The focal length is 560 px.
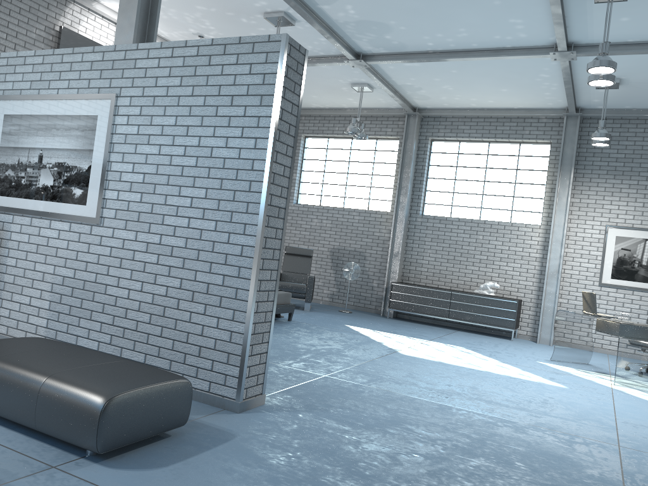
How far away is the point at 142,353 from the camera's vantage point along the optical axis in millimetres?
4041

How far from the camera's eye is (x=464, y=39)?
7148 mm

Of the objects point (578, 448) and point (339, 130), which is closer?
point (578, 448)

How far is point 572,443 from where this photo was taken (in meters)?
3.90

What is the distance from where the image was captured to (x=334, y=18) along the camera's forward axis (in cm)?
701

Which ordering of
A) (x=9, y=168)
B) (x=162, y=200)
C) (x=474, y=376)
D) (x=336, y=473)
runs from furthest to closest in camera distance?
(x=474, y=376), (x=9, y=168), (x=162, y=200), (x=336, y=473)

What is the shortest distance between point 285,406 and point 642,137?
26.6 feet

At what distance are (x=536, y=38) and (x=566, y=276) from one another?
4356mm

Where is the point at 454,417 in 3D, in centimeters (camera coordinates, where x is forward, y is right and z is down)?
(419, 98, 131)

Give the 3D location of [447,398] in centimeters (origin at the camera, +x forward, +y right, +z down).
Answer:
(478, 105, 132)

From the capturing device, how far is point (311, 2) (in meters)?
6.64

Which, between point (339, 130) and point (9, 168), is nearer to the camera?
point (9, 168)

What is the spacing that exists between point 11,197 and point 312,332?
4.04m

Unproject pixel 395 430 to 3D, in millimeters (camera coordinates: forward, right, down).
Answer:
(3701, 469, 1237)

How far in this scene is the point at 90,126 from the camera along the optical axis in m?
4.40

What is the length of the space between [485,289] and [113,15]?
23.8 feet

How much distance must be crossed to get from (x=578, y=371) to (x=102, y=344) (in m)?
5.69

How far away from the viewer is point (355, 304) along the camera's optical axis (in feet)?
36.8

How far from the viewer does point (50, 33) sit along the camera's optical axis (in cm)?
708

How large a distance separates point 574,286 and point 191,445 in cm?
816

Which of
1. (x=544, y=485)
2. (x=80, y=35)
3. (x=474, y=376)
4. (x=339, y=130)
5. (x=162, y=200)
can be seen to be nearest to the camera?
(x=544, y=485)

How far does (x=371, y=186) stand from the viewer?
37.5 feet
